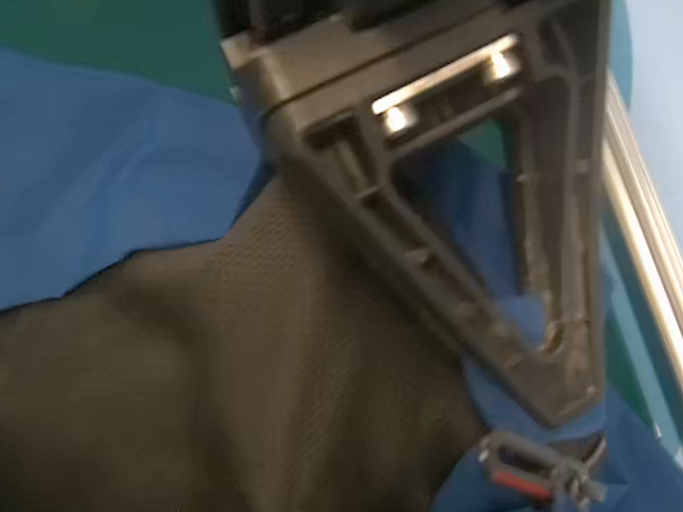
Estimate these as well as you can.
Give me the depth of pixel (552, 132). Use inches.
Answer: approx. 5.0 in
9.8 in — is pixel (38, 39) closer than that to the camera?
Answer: nope
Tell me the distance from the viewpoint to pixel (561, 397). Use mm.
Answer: approx. 134 mm
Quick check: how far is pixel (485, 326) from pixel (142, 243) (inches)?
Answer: approx. 3.6 in
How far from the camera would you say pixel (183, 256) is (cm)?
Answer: approx. 16.4 cm
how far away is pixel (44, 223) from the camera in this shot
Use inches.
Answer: approx. 7.4 in
